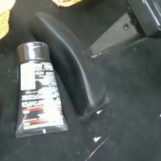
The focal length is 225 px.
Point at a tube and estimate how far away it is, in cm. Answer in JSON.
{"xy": [38, 89], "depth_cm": 31.0}
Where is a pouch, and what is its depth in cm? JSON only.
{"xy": [68, 58], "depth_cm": 33.9}
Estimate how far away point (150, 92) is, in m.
0.414
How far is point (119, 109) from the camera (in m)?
0.377
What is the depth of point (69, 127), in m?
0.334
